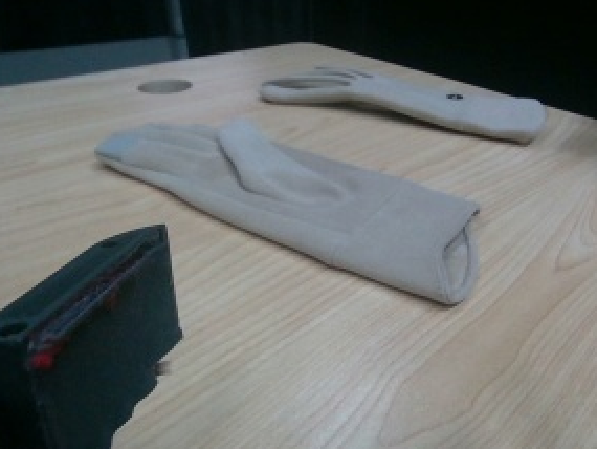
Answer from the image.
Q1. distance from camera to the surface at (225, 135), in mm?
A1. 297

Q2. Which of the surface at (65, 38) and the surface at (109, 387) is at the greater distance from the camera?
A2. surface at (65, 38)

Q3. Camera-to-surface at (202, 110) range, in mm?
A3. 401

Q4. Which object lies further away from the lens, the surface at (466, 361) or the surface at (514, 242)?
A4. surface at (514, 242)

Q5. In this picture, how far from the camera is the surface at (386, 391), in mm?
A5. 155

